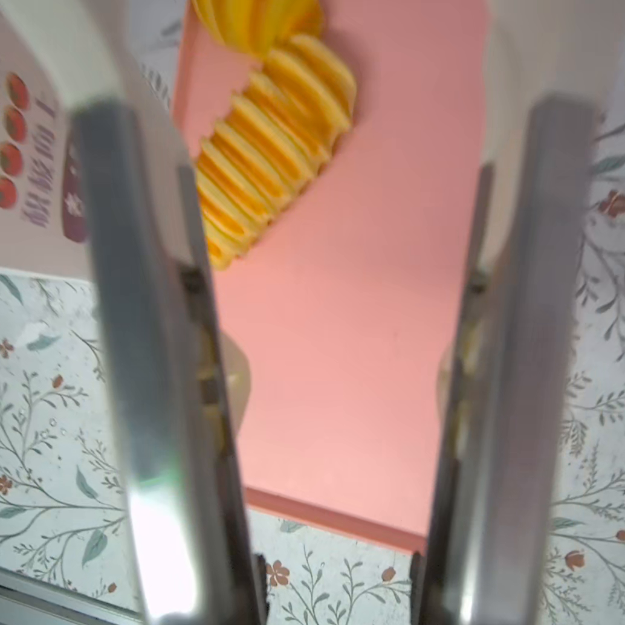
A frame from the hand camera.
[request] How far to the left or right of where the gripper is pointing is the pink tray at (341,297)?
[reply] Right by 4mm.
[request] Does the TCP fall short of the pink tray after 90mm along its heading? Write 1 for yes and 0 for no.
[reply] 1
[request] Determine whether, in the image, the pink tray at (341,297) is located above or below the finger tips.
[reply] Above.
